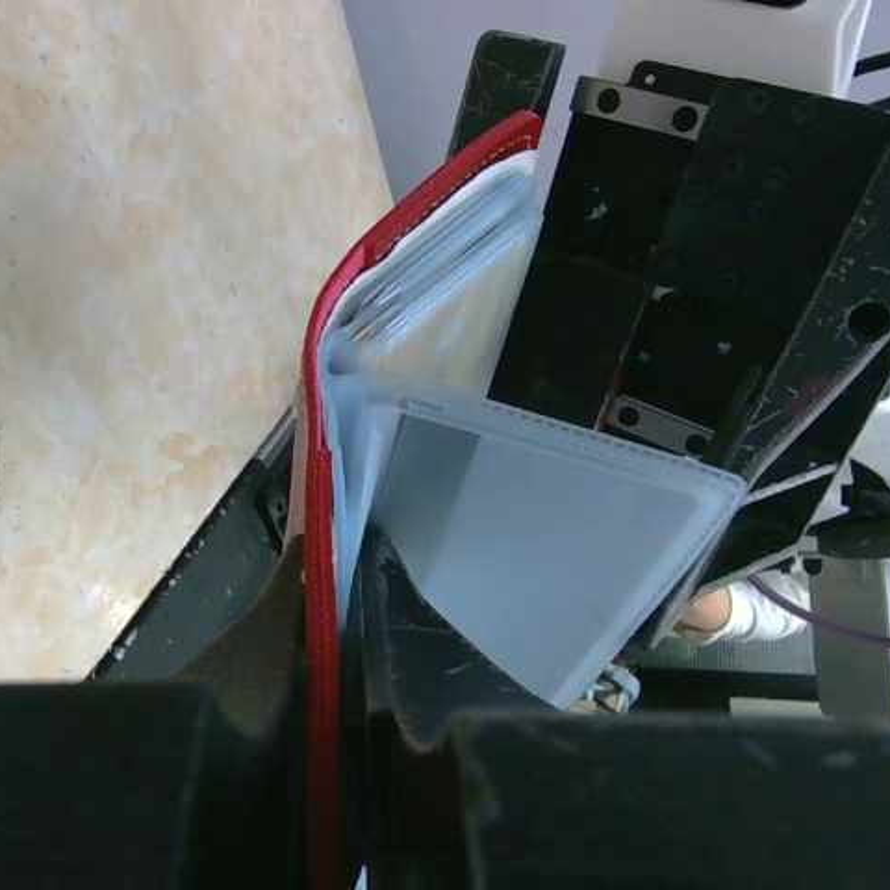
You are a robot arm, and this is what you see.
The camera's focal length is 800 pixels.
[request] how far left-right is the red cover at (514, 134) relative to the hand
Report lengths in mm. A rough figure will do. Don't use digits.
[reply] Right: thirty-three millimetres
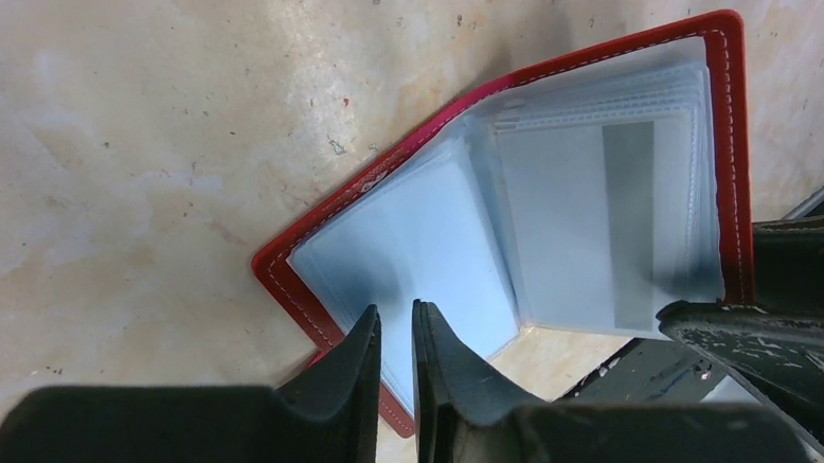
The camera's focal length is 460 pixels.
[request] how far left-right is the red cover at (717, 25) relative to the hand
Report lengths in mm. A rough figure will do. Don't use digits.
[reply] Right: seventy-seven millimetres
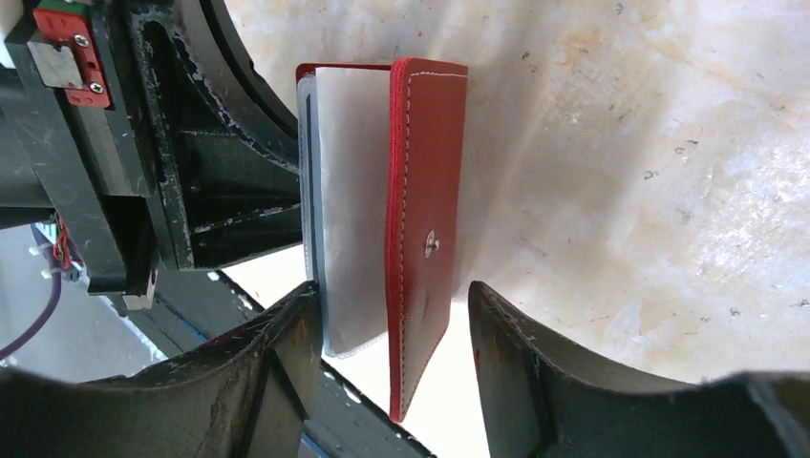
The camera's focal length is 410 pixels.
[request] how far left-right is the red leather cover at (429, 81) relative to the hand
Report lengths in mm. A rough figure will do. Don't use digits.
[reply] Right: eleven millimetres
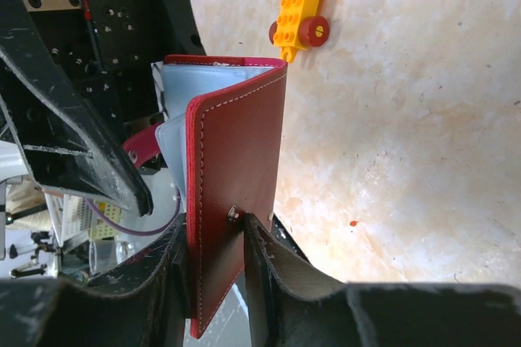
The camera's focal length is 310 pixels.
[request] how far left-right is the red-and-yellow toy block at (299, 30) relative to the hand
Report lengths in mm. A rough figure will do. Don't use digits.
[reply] Right: seventy-three millimetres
